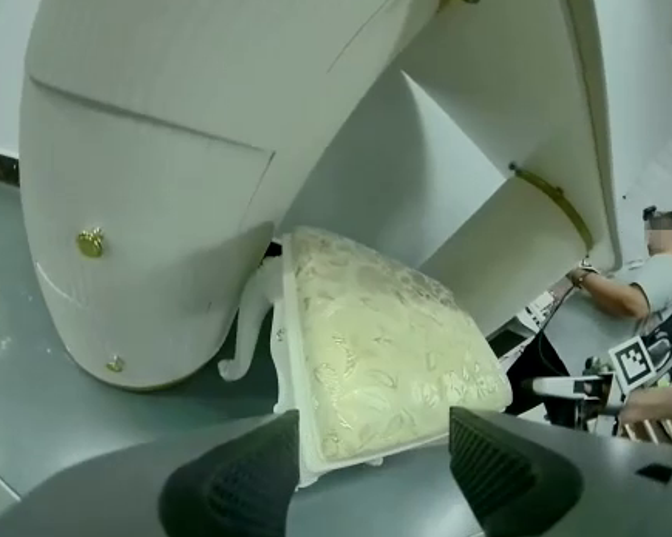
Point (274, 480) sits 6.4 cm from the camera.
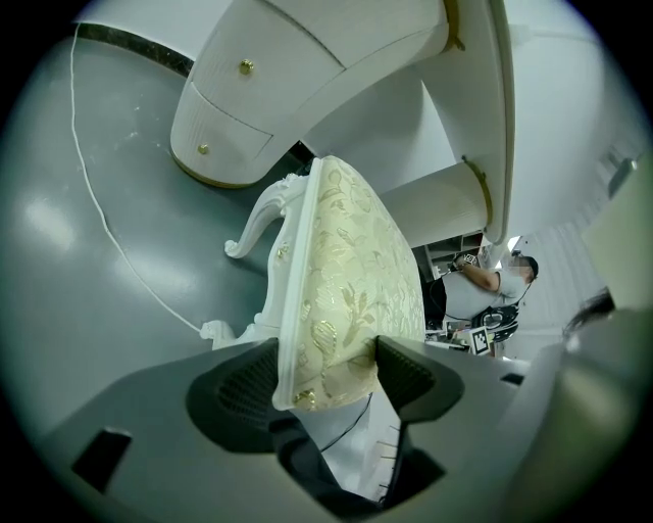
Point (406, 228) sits 57.5 cm from the camera.
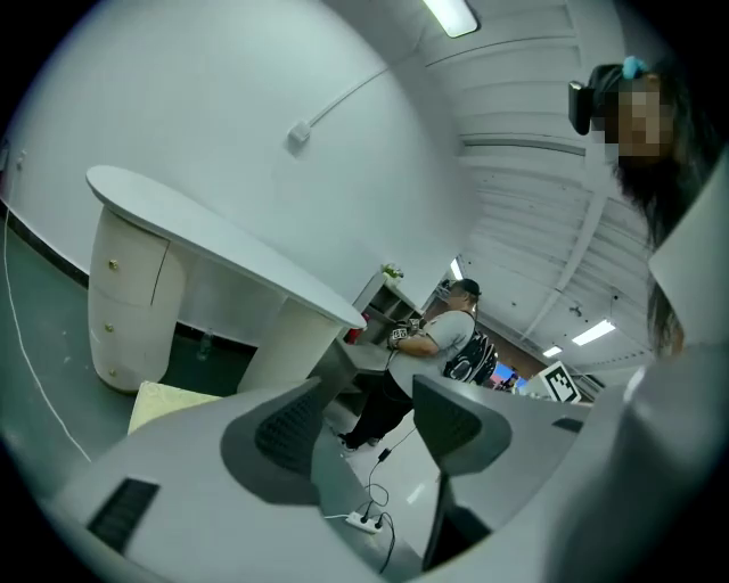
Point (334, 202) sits 96.4 cm from the camera.
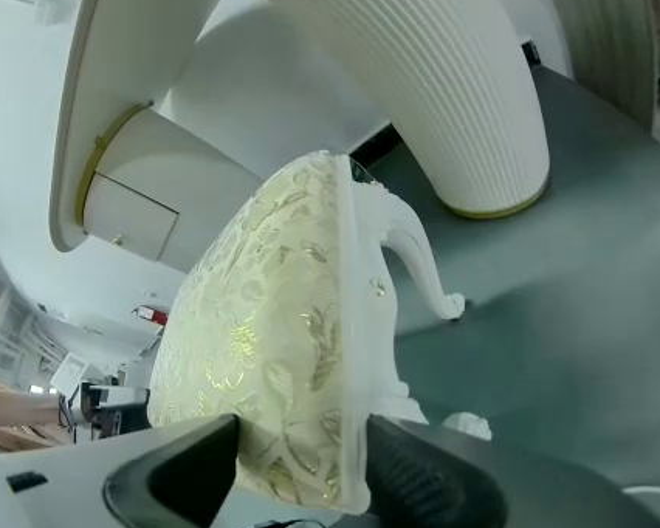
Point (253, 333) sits 10.0 cm from the camera.
